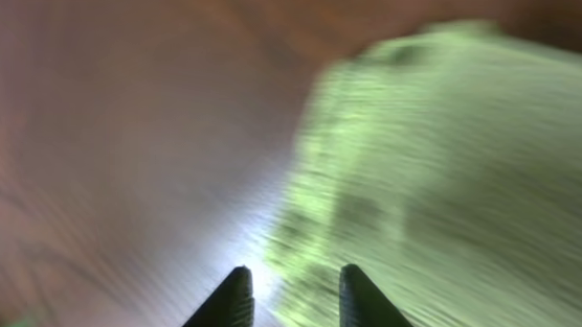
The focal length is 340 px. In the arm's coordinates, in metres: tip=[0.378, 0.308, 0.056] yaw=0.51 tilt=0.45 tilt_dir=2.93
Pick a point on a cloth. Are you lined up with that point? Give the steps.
Cloth: pixel (459, 186)
Spot straight below the gripper: (341, 224)
Error right in the picture ≈ 0.048 m
Error up in the picture ≈ 0.022 m
Picture right, in the arm's axes = (cos(yaw), sin(yaw)) = (cos(0.51), sin(0.51)) = (0.873, 0.488)
Picture up, in the arm's axes = (-sin(yaw), cos(yaw)) = (-0.488, 0.873)
Move = error right * picture right + error up * picture up = 0.048 * (0.873, 0.488) + 0.022 * (-0.488, 0.873) = (0.031, 0.043) m
Target = tip + move = (0.378, 0.308) + (0.031, 0.043) = (0.409, 0.351) m
Length of the move = sqrt(0.031^2 + 0.043^2) = 0.053 m
Lined up (within 0.02 m)? 0.053 >= 0.02, so no
